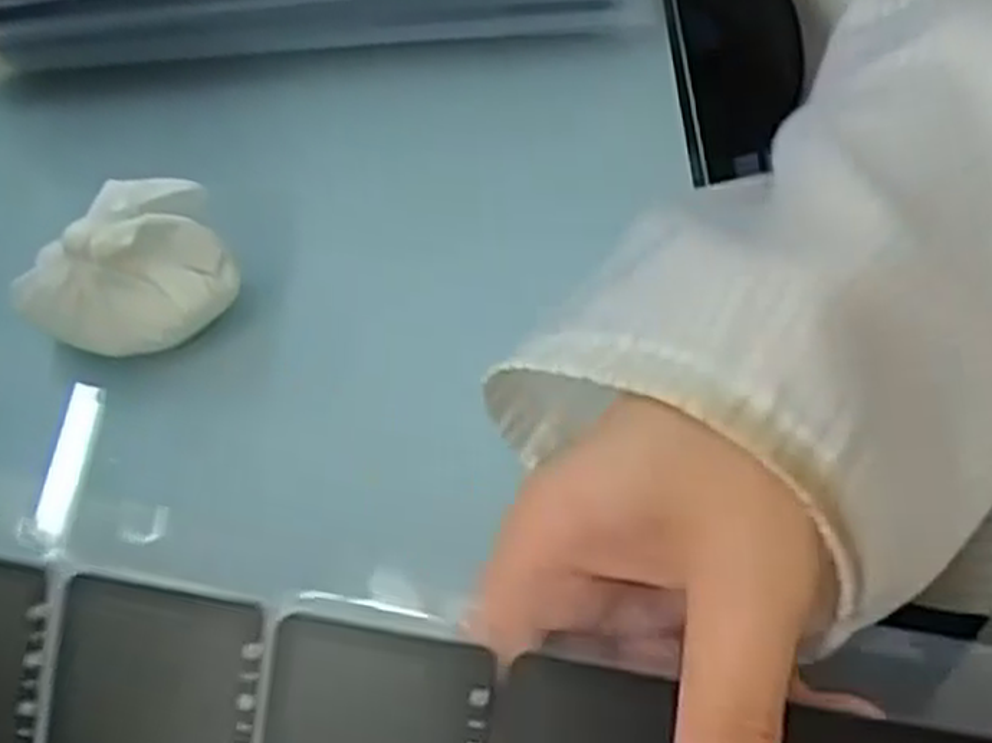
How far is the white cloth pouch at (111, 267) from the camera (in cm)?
32.9
